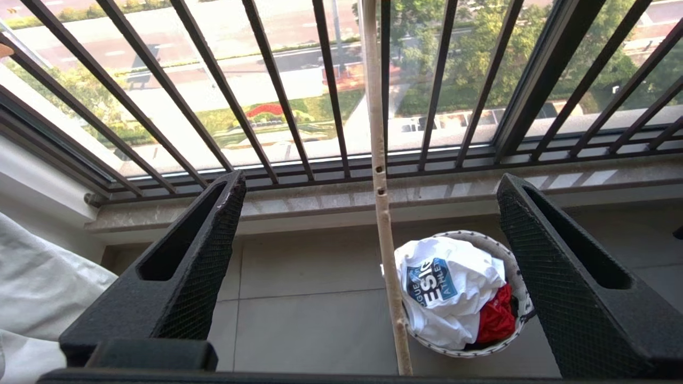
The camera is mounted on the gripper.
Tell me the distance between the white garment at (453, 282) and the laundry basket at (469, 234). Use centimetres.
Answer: 20.2 cm
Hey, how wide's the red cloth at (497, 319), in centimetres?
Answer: 9.6 cm
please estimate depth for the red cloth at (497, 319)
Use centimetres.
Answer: 92.8 cm
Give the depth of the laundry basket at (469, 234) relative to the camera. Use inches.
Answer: 41.8 in
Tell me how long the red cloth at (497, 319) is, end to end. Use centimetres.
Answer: 14.8 cm
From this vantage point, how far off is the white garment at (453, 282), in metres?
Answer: 0.921 m
